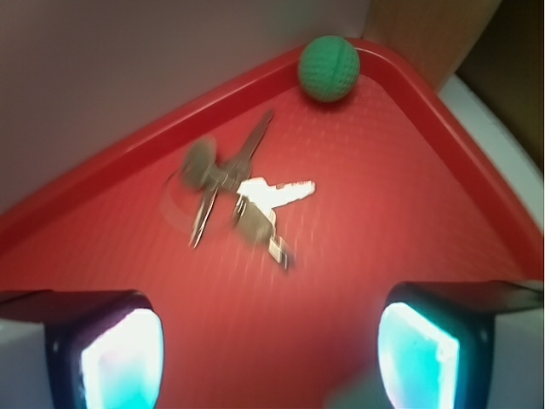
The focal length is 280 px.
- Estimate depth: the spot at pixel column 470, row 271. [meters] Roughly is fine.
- 0.19 m
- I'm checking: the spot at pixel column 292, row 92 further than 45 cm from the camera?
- no
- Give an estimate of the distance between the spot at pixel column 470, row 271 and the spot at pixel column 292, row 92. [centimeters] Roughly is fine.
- 19 cm
